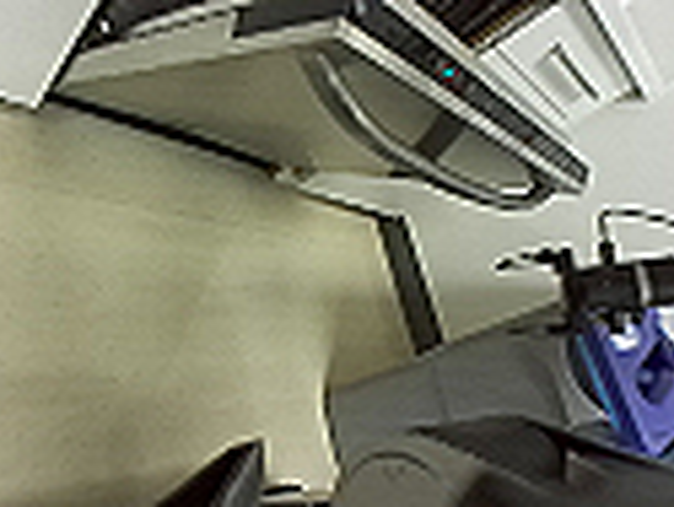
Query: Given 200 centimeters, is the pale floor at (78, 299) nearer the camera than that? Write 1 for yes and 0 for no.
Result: 1
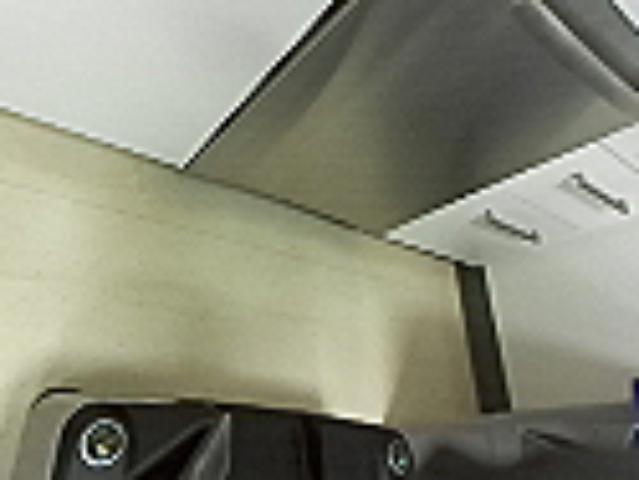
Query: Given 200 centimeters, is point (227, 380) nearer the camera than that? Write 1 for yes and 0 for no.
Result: 1
